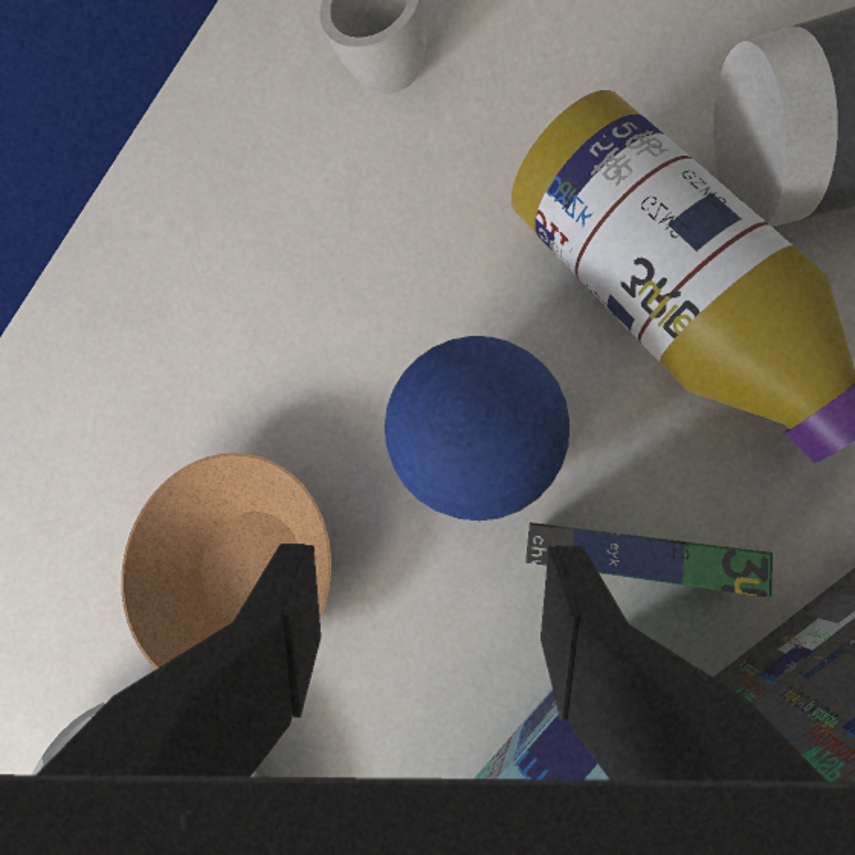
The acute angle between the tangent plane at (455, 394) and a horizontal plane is 9°.
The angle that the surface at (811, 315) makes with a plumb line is 59°.
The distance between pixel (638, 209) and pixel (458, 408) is 4 inches.
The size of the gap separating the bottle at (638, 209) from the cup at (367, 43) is 4 inches.
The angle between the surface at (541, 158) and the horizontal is 36°.
